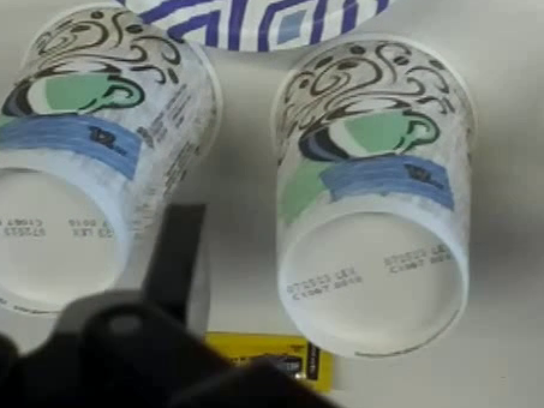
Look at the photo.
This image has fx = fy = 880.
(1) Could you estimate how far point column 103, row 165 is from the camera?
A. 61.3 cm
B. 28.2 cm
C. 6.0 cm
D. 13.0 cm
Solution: B
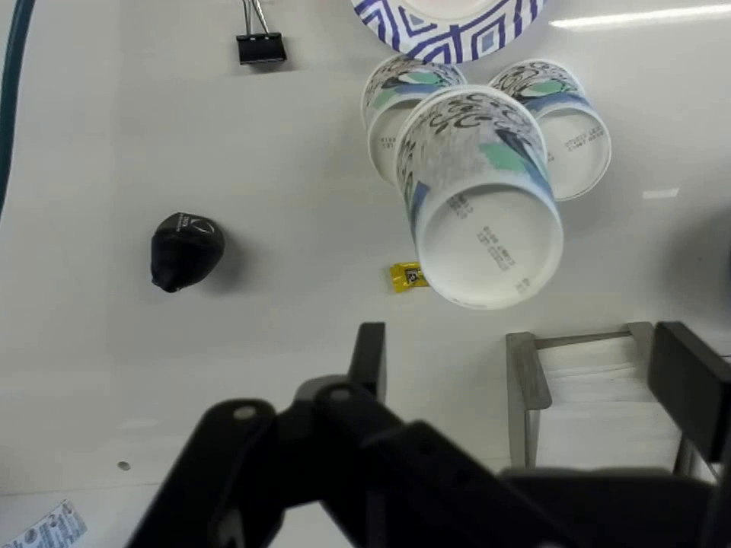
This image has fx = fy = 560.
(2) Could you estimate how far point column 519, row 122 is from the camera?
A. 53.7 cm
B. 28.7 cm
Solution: B
